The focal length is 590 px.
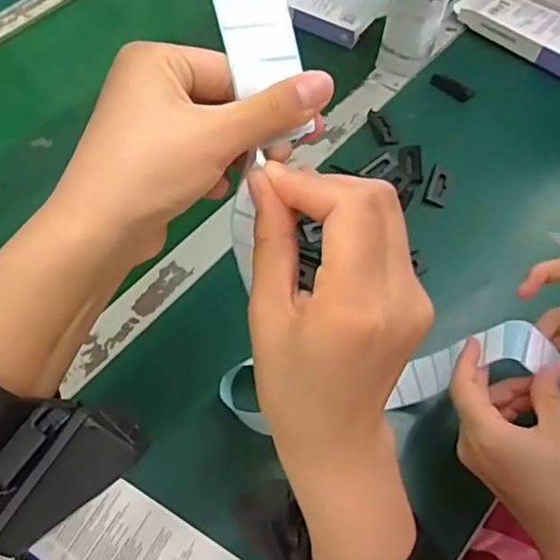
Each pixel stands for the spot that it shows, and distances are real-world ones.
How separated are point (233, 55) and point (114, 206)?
91 millimetres

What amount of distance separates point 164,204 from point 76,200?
32mm

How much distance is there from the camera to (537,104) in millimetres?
691

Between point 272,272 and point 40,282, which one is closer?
point 40,282

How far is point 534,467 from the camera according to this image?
1.179 ft

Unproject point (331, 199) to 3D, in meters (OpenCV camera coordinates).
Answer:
(0.018, -0.029, 0.214)

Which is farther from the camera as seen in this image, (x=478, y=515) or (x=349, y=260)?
(x=478, y=515)

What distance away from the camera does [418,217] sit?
599 millimetres

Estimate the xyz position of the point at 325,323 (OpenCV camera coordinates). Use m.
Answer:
(0.015, 0.015, 0.209)

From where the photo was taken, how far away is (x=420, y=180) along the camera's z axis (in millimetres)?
617

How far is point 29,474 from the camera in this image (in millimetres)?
218

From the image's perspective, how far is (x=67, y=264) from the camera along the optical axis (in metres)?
0.207

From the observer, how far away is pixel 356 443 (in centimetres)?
24.7

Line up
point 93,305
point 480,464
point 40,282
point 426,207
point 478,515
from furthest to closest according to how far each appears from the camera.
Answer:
point 426,207 > point 478,515 > point 480,464 > point 93,305 > point 40,282

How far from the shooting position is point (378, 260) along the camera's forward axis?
20.9 centimetres

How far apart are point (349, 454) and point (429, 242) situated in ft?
1.227

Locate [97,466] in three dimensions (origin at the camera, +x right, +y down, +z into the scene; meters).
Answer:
(-0.070, 0.072, 0.220)

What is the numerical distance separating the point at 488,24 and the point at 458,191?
10.02 inches

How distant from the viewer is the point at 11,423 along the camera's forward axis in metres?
0.214

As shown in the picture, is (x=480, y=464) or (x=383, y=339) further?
(x=480, y=464)

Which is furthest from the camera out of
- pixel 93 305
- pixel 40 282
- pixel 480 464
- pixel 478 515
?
pixel 478 515

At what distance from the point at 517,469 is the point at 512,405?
0.075 m

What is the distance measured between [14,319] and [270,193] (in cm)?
10.7
